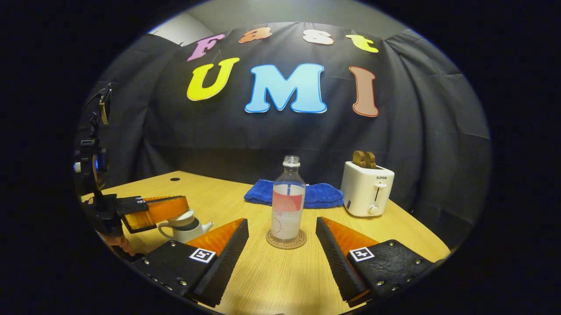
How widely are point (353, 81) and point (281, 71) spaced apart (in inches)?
13.51

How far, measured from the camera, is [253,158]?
62.5cm

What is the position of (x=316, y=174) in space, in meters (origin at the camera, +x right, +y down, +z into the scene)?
(0.148, 0.067, 0.588)

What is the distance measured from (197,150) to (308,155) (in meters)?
0.586

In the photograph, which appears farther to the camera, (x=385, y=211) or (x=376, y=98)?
(x=376, y=98)

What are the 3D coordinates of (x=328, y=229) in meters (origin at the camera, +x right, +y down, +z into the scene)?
(0.044, 0.072, 0.110)

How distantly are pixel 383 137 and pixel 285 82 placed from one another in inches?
20.74

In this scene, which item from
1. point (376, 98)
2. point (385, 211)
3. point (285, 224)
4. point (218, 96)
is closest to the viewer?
point (285, 224)

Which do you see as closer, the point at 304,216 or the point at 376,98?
the point at 304,216

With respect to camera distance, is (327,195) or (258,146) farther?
(258,146)

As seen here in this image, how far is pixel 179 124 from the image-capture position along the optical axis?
2.202ft

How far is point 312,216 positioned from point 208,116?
70.2cm

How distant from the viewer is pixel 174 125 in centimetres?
68.1

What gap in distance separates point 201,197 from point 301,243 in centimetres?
39.8

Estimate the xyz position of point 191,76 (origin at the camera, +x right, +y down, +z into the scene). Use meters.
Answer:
(-0.599, -0.638, 0.606)

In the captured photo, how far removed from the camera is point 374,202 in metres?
0.305

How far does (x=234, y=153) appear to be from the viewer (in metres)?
0.638

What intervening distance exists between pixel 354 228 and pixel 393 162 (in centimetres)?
43.1

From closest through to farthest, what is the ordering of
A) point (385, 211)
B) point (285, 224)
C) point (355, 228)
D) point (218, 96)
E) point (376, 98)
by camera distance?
1. point (285, 224)
2. point (355, 228)
3. point (385, 211)
4. point (376, 98)
5. point (218, 96)

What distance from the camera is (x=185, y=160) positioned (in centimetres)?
70.9

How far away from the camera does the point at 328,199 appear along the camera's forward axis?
0.417 metres

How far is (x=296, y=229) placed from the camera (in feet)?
0.792

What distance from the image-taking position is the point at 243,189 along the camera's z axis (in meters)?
0.577
